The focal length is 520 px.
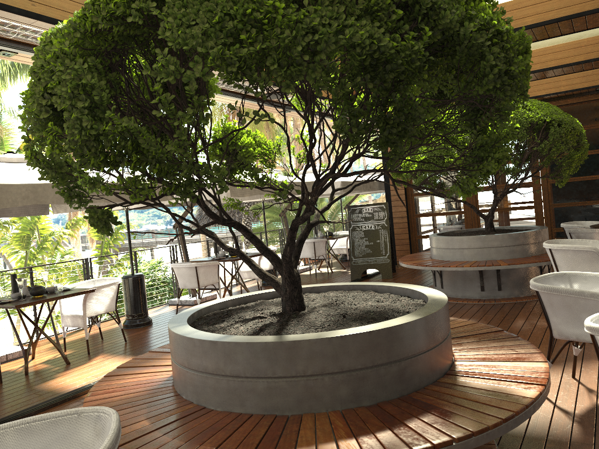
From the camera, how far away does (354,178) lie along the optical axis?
10835 millimetres

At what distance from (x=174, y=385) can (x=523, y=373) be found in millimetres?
1805

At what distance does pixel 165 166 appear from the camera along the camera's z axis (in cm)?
184

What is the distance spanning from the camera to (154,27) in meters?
1.98

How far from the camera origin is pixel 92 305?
596 centimetres

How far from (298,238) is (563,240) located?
425cm

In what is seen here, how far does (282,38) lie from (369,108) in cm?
37

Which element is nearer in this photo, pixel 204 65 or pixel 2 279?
pixel 204 65

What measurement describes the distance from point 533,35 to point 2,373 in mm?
6531

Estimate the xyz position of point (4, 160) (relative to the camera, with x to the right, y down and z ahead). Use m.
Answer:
(-2.99, -0.55, 5.26)

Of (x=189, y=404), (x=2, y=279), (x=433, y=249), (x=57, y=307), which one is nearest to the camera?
(x=189, y=404)

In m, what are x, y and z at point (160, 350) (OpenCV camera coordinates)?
(-0.97, 0.95, 3.62)

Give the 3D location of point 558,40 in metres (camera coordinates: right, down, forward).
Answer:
(4.39, -2.96, 8.80)

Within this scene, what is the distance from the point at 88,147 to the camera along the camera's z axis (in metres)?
1.91

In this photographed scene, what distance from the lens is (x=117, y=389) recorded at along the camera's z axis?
9.41 ft

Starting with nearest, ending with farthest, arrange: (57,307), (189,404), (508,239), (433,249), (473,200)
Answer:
1. (189,404)
2. (508,239)
3. (433,249)
4. (473,200)
5. (57,307)

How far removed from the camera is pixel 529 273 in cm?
674

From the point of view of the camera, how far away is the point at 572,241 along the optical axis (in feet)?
19.8

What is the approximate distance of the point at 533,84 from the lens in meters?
9.11

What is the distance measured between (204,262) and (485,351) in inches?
206

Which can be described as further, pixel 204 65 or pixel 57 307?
pixel 57 307

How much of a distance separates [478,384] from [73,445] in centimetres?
174
